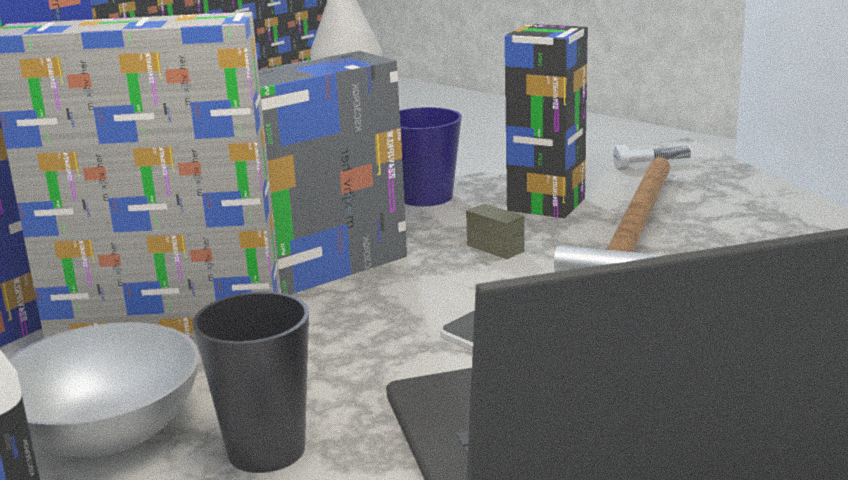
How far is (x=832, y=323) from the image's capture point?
1.966 feet

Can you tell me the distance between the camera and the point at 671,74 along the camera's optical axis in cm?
425.6

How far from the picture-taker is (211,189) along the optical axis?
0.86 m

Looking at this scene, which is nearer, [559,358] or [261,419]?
[559,358]

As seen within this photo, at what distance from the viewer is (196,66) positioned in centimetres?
81.8

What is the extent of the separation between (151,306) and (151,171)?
0.12m

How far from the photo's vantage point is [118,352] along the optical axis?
2.796 feet

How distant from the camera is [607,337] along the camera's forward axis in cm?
55.9

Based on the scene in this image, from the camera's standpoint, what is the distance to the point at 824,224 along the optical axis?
112.2cm

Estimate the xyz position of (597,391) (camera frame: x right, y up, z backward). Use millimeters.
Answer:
(95, -83, -579)

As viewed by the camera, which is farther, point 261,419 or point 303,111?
point 303,111

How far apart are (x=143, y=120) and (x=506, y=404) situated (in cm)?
41.6

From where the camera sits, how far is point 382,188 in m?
1.04

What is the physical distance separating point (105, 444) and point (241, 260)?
0.668ft

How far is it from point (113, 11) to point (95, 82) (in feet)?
13.08

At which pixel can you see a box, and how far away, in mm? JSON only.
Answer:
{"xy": [334, 166], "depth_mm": 1003}

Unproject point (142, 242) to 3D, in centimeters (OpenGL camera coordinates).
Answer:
(-23.1, -0.2, -87.0)

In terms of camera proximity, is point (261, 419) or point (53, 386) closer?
point (261, 419)
